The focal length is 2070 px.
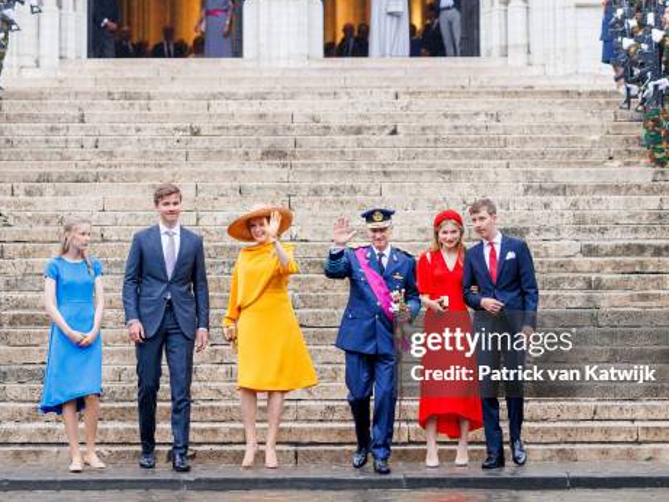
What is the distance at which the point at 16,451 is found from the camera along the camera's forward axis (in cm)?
1410

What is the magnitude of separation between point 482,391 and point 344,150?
6285mm

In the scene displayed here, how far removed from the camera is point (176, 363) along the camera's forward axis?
13.8 m

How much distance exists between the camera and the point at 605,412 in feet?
47.7

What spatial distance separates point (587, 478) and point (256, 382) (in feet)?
7.59

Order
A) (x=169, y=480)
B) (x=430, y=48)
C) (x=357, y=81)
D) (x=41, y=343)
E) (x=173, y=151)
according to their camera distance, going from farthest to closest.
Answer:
1. (x=430, y=48)
2. (x=357, y=81)
3. (x=173, y=151)
4. (x=41, y=343)
5. (x=169, y=480)

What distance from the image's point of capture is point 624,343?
1457cm

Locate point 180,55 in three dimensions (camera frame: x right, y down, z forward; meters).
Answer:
(-2.54, -3.23, 34.17)

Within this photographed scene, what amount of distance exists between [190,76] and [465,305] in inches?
411

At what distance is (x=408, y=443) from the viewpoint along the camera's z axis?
47.2 feet

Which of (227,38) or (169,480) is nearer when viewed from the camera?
(169,480)

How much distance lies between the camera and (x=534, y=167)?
19.2 meters

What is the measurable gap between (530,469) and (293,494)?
1.69 metres

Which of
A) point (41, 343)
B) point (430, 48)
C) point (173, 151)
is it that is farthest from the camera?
point (430, 48)

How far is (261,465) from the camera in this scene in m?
13.9

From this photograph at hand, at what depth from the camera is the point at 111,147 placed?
1997 centimetres

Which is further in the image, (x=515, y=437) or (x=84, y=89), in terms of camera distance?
(x=84, y=89)

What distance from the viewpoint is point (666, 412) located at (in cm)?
1459

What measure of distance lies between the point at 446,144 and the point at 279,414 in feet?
22.0

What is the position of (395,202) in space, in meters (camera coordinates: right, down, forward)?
(0.53, -0.43, 18.10)

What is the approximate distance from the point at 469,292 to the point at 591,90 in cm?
879

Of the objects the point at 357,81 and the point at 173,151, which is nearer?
the point at 173,151

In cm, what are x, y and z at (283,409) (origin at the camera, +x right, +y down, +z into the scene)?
(-36, 111, 1450)
